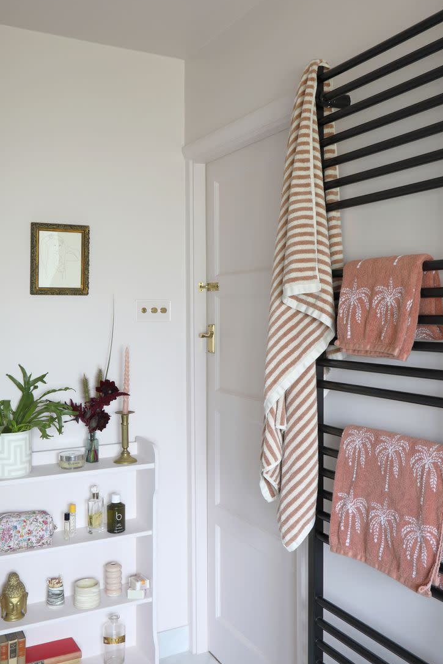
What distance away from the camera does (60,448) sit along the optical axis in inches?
101

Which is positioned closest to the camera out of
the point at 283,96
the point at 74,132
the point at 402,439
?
the point at 402,439

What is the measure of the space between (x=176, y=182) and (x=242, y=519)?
1425 millimetres

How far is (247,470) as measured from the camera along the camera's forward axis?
247 cm

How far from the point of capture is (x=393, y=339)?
1.49 meters

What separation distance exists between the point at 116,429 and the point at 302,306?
1.24 meters

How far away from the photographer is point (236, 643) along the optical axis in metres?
2.57

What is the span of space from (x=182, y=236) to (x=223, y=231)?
25 centimetres

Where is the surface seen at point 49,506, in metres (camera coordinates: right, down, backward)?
(-0.66, 0.67, -2.56)

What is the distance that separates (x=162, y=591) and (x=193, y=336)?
1.09 metres

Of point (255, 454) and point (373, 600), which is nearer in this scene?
point (373, 600)

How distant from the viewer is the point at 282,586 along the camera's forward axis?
2.26 meters

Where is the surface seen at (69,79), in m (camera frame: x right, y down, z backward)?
(-0.60, -1.01, -2.59)

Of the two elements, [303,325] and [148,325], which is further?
[148,325]

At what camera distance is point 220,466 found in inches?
105

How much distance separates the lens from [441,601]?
1.46m

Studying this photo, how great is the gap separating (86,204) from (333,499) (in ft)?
5.15

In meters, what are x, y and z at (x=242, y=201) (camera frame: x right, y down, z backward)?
(0.08, -0.50, -2.48)

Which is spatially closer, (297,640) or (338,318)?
(338,318)

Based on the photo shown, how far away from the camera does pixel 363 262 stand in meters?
1.62

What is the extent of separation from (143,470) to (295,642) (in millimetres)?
855

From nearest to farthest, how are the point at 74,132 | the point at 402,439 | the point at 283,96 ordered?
the point at 402,439, the point at 283,96, the point at 74,132

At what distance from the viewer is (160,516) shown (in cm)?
280
